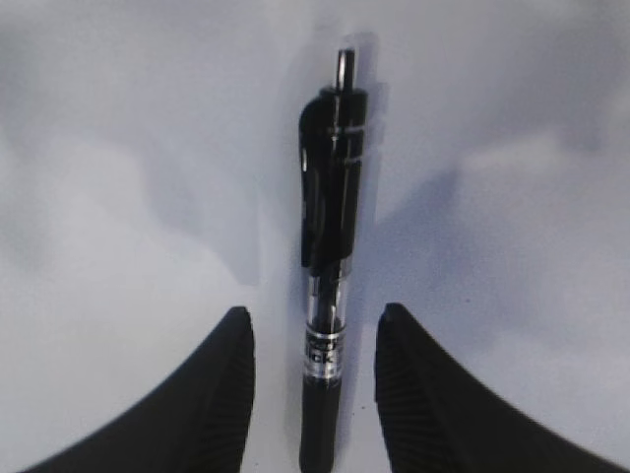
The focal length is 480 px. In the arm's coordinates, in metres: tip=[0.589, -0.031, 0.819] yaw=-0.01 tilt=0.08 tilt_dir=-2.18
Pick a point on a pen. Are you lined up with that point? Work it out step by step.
Pen: pixel (330, 227)
Spot straight below the gripper: (313, 290)
Error right in the picture ≈ 0.004 m
Error up in the picture ≈ 0.019 m
Picture right, in the arm's axes = (cos(yaw), sin(yaw)) = (cos(-0.01), sin(-0.01)) = (1.000, -0.010)
Picture up, in the arm's axes = (-sin(yaw), cos(yaw)) = (0.010, 1.000)
Move = error right × picture right + error up × picture up = 0.004 × (1.000, -0.010) + 0.019 × (0.010, 1.000) = (0.004, 0.019) m
Target = tip + move = (0.589, -0.031) + (0.004, 0.019) = (0.593, -0.012) m
Distance to move = √(0.004² + 0.019²) = 0.019 m
Lined up (within 0.02 m)? 0.019 < 0.02, so yes
